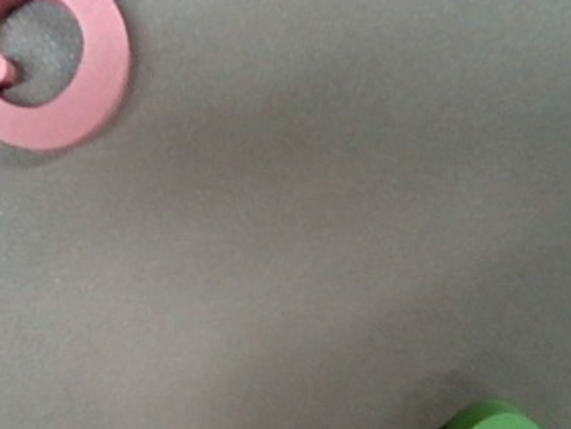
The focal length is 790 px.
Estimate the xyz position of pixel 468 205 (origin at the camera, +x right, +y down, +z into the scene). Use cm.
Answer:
(3.5, -0.1, 15.2)

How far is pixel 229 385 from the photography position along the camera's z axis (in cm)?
14.9

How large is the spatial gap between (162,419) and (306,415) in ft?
0.09

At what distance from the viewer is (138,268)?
5.70 inches

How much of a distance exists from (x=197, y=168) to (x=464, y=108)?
0.166 ft

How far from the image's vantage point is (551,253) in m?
0.15

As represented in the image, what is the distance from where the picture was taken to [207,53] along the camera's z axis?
14.3 centimetres

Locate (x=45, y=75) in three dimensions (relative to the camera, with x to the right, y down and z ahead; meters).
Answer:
(-0.042, -0.024, 0.140)

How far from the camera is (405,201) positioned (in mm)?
150

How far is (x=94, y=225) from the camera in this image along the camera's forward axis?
0.14 meters

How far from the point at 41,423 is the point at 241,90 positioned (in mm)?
73

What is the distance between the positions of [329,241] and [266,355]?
25mm

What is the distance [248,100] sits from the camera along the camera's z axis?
0.476ft

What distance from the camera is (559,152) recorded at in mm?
153

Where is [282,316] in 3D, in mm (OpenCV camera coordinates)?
(-1, 20, 149)

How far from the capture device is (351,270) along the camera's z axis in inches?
5.91

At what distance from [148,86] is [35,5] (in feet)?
0.08

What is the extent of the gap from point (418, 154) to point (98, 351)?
70 millimetres
